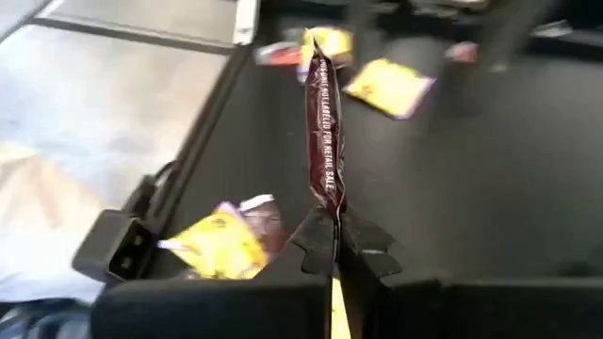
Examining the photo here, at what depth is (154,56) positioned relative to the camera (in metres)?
1.640

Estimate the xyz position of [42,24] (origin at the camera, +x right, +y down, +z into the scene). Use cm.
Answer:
(-148.1, -82.2, 175.1)

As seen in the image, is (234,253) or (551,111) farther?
(551,111)

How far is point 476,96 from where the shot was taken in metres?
0.390

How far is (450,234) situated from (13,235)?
0.554 metres

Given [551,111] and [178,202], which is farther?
[551,111]

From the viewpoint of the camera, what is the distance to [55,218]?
0.440m

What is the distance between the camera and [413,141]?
34.4cm

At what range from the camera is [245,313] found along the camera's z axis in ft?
0.116

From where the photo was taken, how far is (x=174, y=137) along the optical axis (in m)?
1.337

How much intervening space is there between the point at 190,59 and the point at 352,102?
1.503 m

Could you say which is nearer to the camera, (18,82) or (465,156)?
(465,156)

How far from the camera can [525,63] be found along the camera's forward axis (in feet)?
1.418

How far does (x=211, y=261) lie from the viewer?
241mm

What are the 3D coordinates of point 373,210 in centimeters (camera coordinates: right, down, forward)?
(7.1, 4.1, 29.5)

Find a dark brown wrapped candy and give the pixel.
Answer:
(323, 122)

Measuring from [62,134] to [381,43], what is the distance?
1.454 meters

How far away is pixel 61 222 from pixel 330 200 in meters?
0.497
